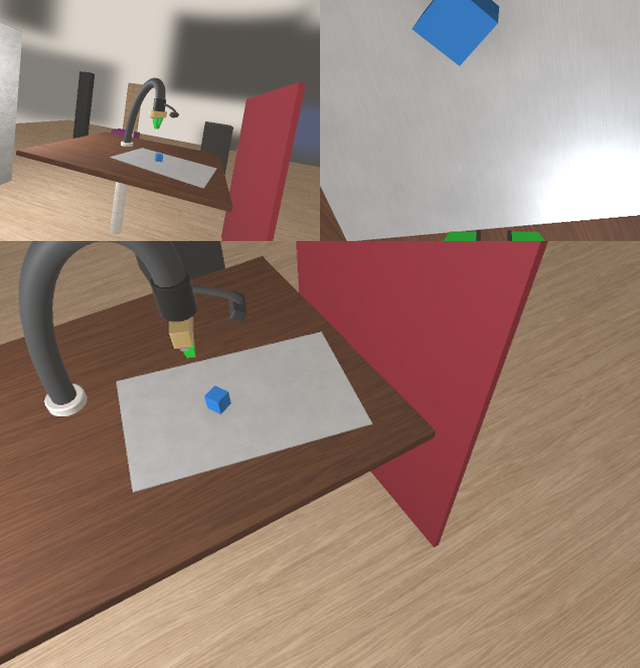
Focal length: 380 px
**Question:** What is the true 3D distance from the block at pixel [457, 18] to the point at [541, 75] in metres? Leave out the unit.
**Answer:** 0.092

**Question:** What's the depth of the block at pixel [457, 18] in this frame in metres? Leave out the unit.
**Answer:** 0.240

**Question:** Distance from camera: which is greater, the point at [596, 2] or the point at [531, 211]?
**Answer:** point at [531, 211]

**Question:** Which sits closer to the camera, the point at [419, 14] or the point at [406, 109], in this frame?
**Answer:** point at [419, 14]

